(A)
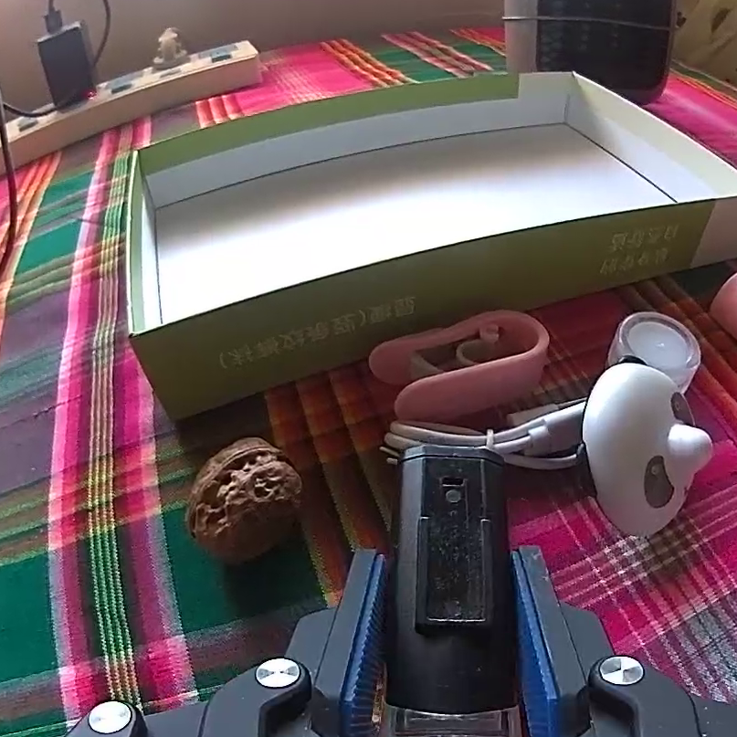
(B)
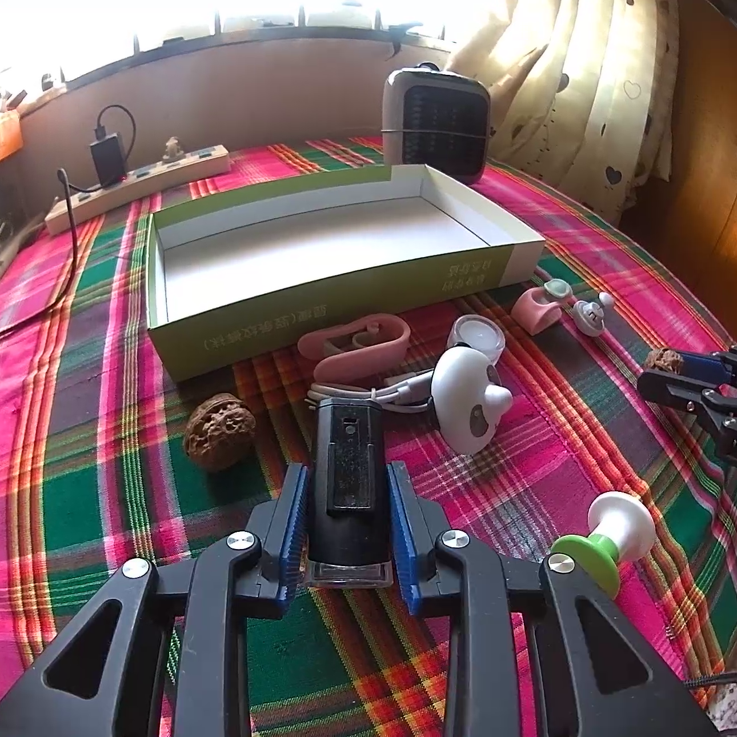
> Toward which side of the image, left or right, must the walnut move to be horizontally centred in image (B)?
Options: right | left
right
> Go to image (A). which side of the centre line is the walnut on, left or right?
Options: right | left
left
